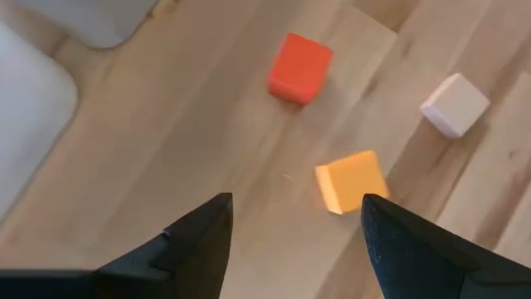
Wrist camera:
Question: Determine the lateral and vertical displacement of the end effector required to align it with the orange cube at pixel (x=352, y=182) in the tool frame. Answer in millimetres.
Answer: 34 millimetres to the right / 21 millimetres down

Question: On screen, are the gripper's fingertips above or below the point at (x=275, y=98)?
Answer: below

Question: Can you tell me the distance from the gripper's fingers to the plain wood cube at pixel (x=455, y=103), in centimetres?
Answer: 15.3 centimetres

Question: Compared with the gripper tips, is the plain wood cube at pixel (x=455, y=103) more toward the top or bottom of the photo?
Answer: top

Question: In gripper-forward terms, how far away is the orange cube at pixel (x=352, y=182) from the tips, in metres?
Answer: 0.068 metres

